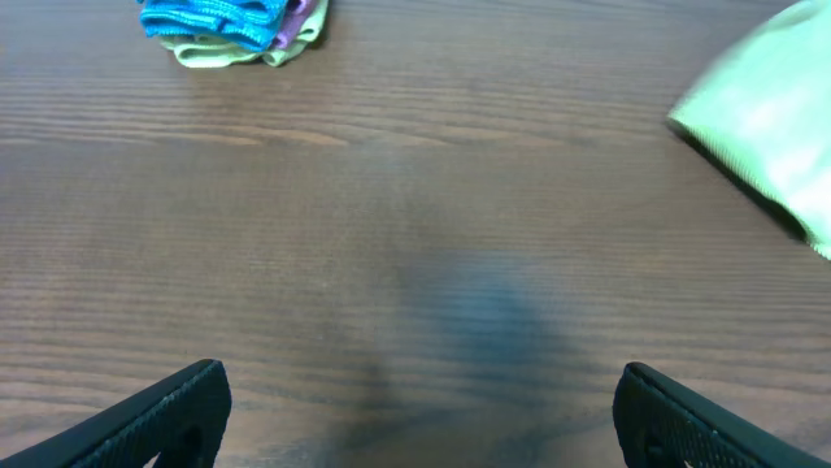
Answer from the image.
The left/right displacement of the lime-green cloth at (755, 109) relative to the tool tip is 22 centimetres right.
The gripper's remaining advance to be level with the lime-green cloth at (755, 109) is 21 centimetres.
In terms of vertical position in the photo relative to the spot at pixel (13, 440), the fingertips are further up.
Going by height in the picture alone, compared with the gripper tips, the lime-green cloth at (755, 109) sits higher.
